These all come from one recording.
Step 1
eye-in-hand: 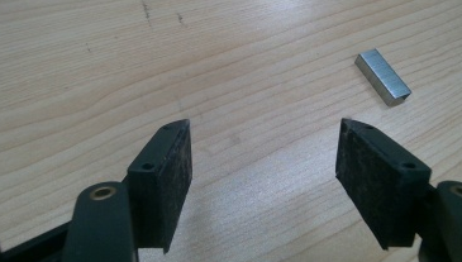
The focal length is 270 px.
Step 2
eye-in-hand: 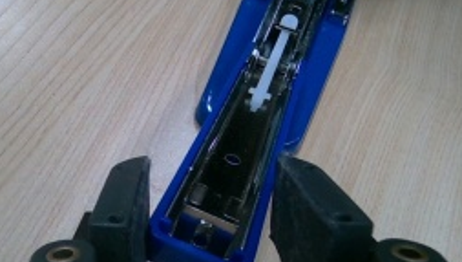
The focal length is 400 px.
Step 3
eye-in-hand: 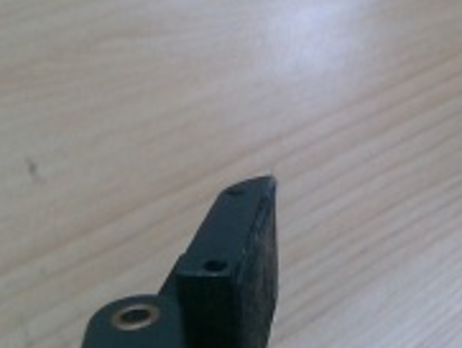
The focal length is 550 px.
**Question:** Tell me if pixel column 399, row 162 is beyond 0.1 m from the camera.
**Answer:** yes

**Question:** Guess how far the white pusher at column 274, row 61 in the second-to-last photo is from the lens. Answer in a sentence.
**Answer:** I'd say 0.165 m.

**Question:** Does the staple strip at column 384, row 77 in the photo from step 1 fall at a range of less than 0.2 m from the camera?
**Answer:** yes

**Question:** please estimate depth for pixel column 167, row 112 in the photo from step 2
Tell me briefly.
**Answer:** Depth: 0.185 m.

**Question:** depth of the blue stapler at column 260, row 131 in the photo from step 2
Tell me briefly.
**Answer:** Around 0.118 m.

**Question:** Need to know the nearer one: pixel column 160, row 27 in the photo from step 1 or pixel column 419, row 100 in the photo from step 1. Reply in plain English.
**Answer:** Going with pixel column 419, row 100 in the photo from step 1.

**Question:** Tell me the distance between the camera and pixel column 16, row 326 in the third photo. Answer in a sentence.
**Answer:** It's roughly 0.185 m from the lens.

